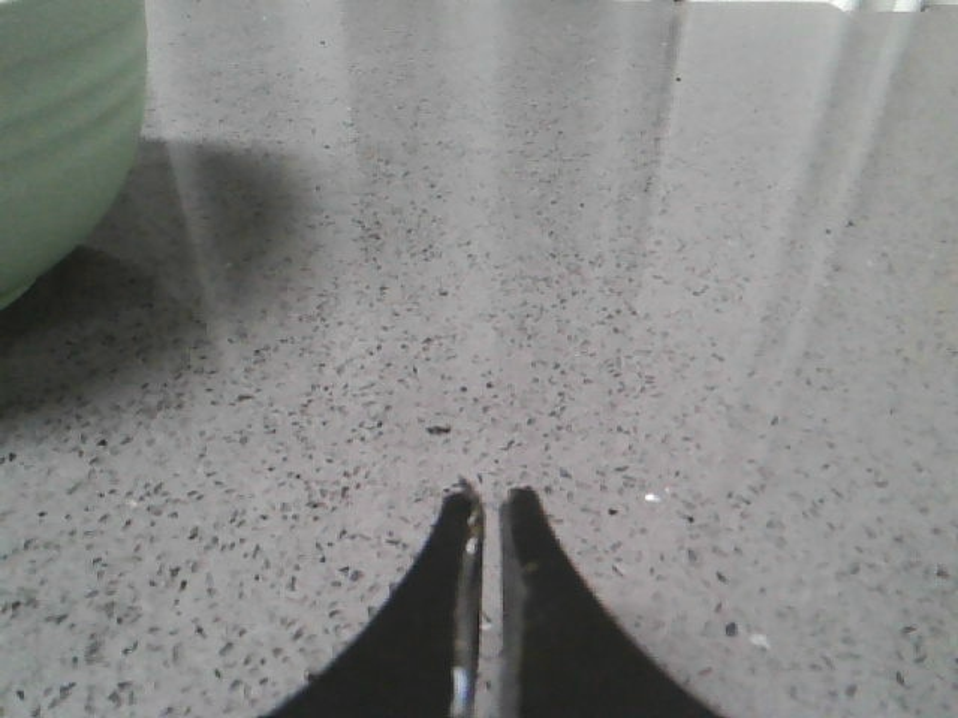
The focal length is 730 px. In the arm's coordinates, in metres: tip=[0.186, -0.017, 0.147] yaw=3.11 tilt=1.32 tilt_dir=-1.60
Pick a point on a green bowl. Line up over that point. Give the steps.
Green bowl: at (71, 53)
Where the gripper would land: (494, 672)
Gap right in the picture ≈ -0.095 m
Gap up in the picture ≈ 0.107 m
Picture right, in the arm's axes = (cos(yaw), sin(yaw)) = (cos(3.11), sin(3.11)) = (-1.000, 0.032)
Picture up, in the arm's axes = (-sin(yaw), cos(yaw)) = (-0.032, -1.000)
Move = gap right × picture right + gap up × picture up = -0.095 × (-1.000, 0.032) + 0.107 × (-0.032, -1.000) = (0.092, -0.110) m
New position = tip + move = (0.186, -0.017) + (0.092, -0.110) = (0.278, -0.127) m
Distance to move = √(0.092² + (-0.110)²) = 0.143 m
Lined up before the move (within 0.02 m)? 0.143 ≥ 0.02, so no
